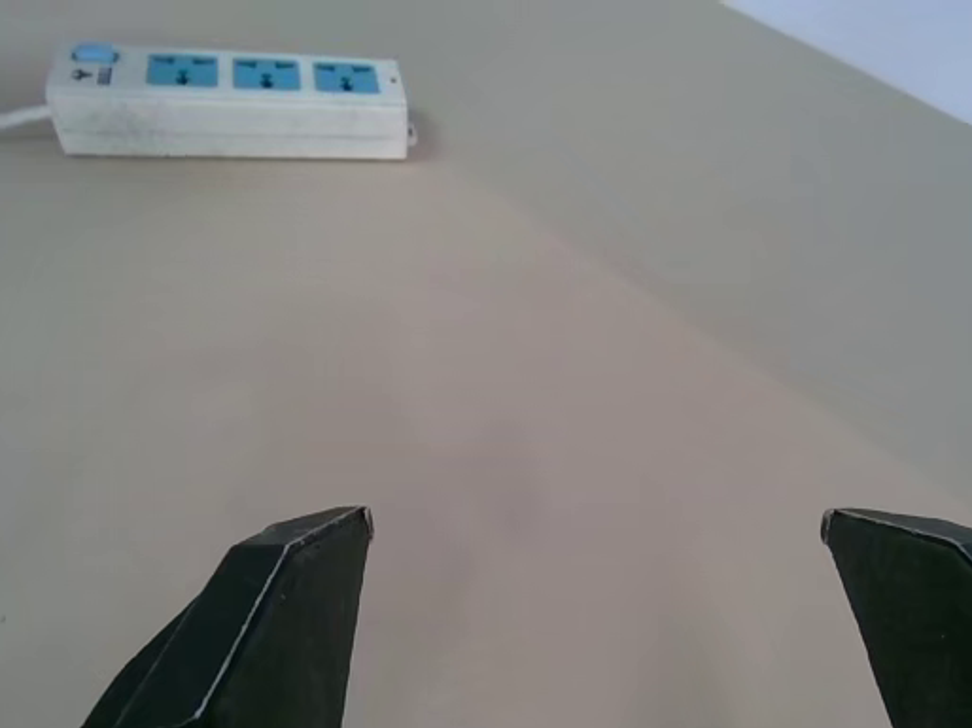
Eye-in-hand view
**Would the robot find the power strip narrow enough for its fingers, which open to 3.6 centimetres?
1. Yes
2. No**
2

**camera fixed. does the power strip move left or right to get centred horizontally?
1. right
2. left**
1

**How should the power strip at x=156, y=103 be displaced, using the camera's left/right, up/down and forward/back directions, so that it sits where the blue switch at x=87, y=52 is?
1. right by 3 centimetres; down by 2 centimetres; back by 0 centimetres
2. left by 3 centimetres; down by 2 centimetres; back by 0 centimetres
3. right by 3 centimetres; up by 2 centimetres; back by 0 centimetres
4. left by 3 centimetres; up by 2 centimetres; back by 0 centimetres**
4

